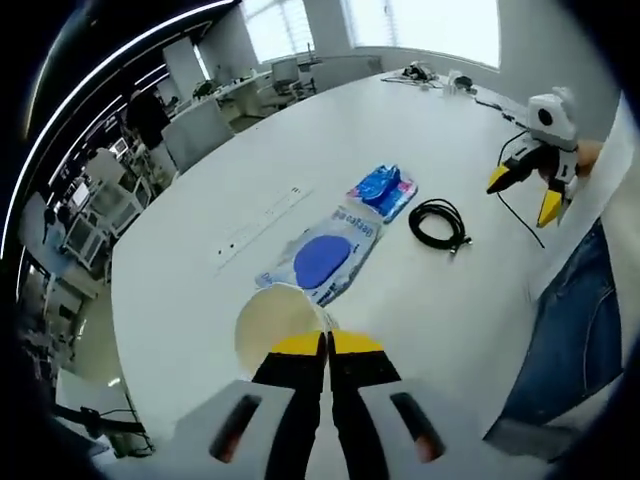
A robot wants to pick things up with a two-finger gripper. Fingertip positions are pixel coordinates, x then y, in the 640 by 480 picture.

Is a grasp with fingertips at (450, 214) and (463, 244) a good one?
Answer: No

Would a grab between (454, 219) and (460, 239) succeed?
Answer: No

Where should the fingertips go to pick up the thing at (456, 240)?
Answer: [[446, 233], [474, 246]]

